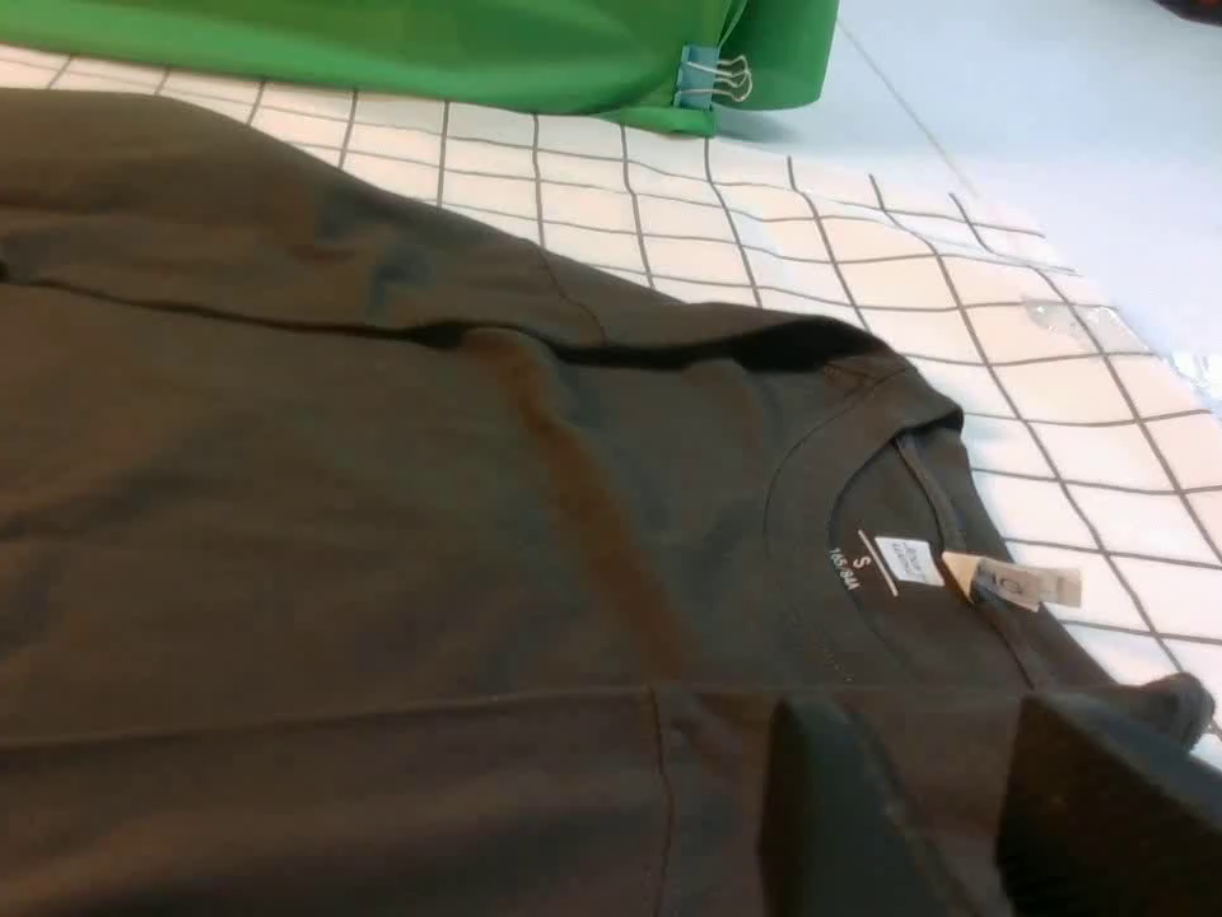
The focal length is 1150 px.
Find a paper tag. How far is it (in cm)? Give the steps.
Location: (1021, 583)
Edges: (952, 575), (1080, 594)
Span in the image = √((1080 - 952)² + (594 - 575)²) = 129 px
True span ≈ 4.0 cm
Depth = focal length × true span / span in the image = 1150 × 4.0 / 129 = 35.7 cm
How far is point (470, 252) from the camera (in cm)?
48.0
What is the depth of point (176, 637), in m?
0.30
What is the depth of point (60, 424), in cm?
35.4
